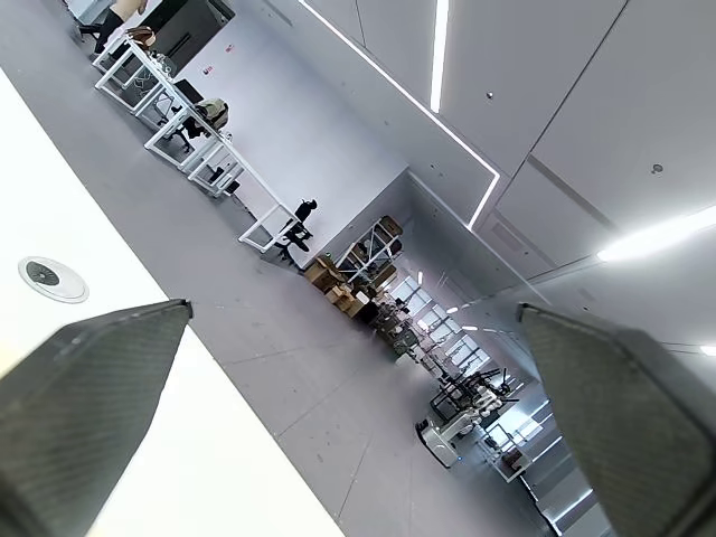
* **more distant of the spot at pixel (66, 313) / the spot at pixel (65, 217):** the spot at pixel (65, 217)
* **more distant of the spot at pixel (232, 395) / the spot at pixel (262, 478):** the spot at pixel (232, 395)
* **more distant of the spot at pixel (29, 459) / the spot at pixel (88, 226):** the spot at pixel (88, 226)
* **range to the spot at pixel (220, 517):** 26.8cm
